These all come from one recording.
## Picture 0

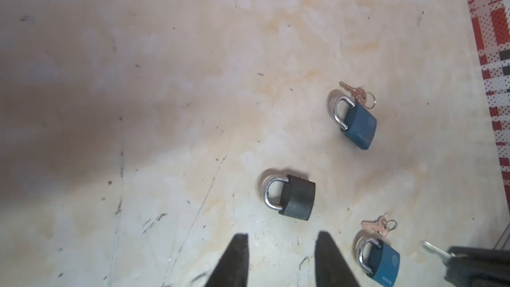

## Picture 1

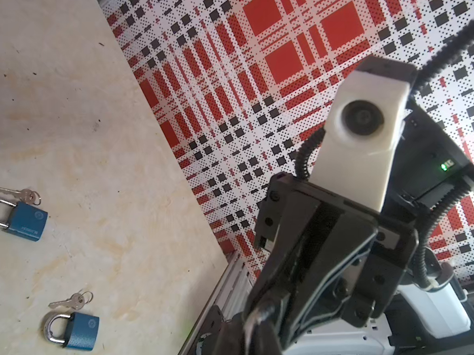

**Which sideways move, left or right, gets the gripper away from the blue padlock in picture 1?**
right

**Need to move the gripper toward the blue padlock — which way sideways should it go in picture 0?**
right

